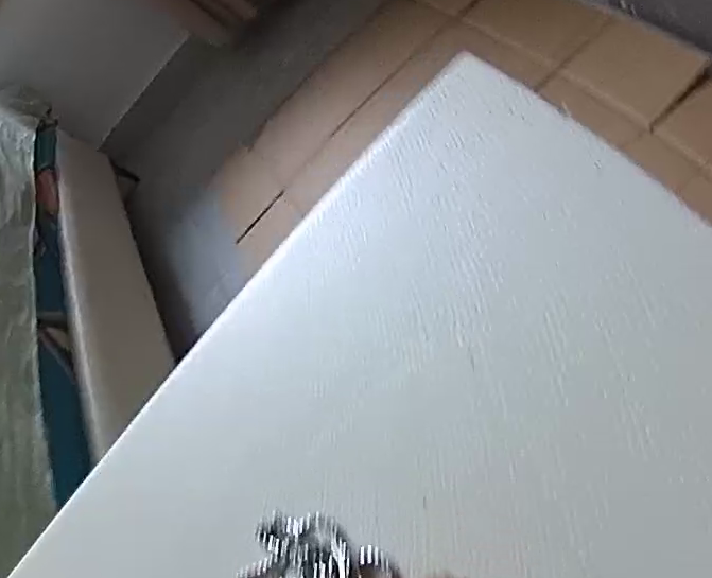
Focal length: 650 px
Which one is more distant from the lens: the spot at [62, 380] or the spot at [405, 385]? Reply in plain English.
Seen from the camera, of the spot at [62, 380] and the spot at [405, 385] the further one is the spot at [62, 380].
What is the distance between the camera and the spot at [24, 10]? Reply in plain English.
In camera coordinates, the spot at [24, 10] has a depth of 4 ft.
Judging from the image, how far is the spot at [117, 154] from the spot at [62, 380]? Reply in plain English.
The distance separating the spot at [117, 154] and the spot at [62, 380] is roughly 4 ft.
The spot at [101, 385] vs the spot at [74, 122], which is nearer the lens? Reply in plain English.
Depth-wise, of the spot at [101, 385] and the spot at [74, 122], the nearer is the spot at [101, 385].
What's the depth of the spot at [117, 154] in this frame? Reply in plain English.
From the lens, the spot at [117, 154] is about 5 ft away.
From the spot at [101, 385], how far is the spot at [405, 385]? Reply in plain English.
Between the spot at [101, 385] and the spot at [405, 385], the distance is 2 ft.
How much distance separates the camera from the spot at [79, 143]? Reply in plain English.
In camera coordinates, the spot at [79, 143] has a depth of 5 ft.
